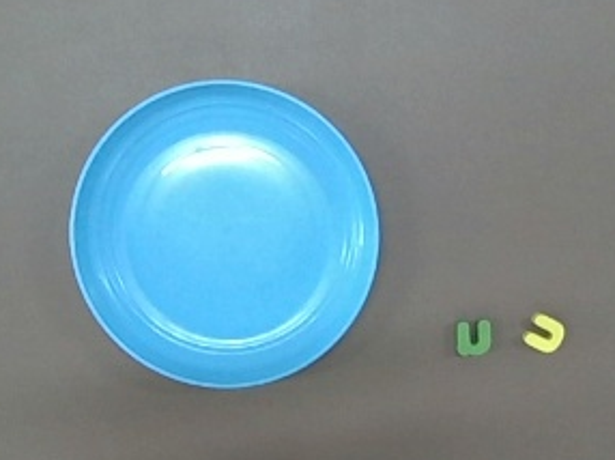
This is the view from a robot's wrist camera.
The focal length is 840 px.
| the blue plate width (millimeters) | 196 |
| the blue plate camera range (millimeters) | 551 |
